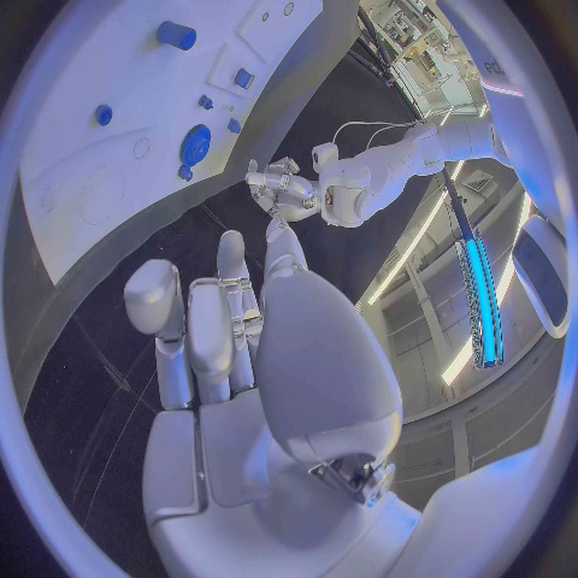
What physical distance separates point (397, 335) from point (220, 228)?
3.017 m

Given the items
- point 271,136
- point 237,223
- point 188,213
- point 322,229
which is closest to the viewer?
point 271,136

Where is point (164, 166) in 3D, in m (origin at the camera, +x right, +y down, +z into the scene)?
(-0.176, -0.145, 0.175)

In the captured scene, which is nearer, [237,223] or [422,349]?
[237,223]

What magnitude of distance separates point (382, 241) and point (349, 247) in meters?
0.304

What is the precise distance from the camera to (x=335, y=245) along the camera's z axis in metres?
1.175

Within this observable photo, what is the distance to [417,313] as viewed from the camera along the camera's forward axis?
2214 mm

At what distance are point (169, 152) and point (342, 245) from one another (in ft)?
3.906

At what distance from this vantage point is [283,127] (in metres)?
0.508

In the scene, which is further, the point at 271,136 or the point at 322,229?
the point at 322,229

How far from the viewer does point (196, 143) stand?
0.624 ft

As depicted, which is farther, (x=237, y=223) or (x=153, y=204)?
(x=237, y=223)

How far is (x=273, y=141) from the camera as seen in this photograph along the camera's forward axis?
0.545 metres

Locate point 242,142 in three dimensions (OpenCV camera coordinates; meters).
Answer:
(-0.107, -0.307, 0.352)

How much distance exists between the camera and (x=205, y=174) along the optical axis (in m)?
0.301

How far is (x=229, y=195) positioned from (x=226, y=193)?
0.71 inches

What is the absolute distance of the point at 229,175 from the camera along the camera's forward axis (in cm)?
42.2

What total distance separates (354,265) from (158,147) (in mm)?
1324

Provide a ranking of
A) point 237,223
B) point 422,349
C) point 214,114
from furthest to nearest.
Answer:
point 422,349
point 237,223
point 214,114

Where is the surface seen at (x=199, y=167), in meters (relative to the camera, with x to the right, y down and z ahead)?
(-0.168, -0.194, 0.265)

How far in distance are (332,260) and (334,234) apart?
16.7 centimetres

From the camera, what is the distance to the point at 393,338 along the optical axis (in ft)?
8.177

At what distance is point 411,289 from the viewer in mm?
2332
